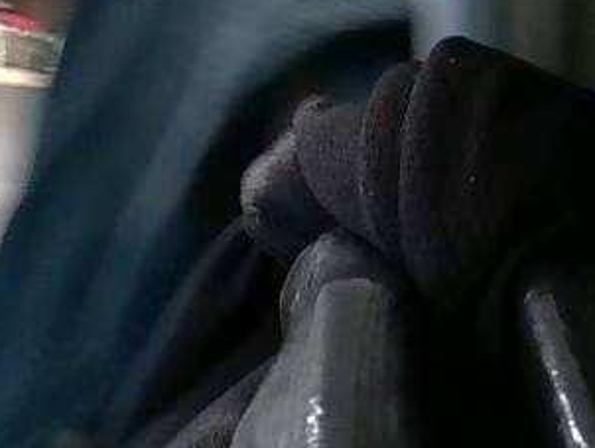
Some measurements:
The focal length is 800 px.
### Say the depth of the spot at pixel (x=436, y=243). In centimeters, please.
Looks like 7.1 cm.

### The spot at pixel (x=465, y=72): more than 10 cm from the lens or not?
No.

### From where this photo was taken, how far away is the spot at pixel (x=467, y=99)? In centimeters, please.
About 7.7 cm from the camera.

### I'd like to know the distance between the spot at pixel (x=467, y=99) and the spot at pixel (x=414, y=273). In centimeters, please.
Close to 1.8 cm.

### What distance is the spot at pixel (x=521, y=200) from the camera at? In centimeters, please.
It's about 7.2 cm away.

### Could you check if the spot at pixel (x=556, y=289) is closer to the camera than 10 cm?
Yes.

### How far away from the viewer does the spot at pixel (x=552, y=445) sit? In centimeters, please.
5.8 cm.

